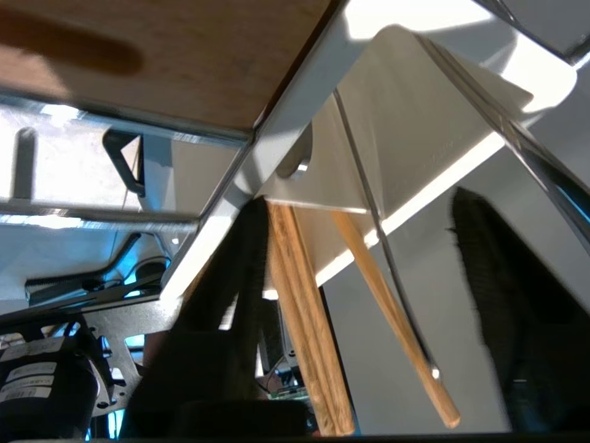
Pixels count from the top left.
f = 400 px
Prompt: distance camera the spot at (130, 343)
Response: approximately 44.1 cm

Prompt: Give me the depth of the spot at (62, 353).
Response: approximately 41.7 cm

Prompt: Range to the spot at (37, 329)?
Response: approximately 42.5 cm

Prompt: From the camera's point of view, is the spot at (133, 297) or the spot at (65, 149) farther away?
Response: the spot at (65, 149)

Prompt: What is the depth value of the spot at (34, 322)?
Response: approximately 42.5 cm

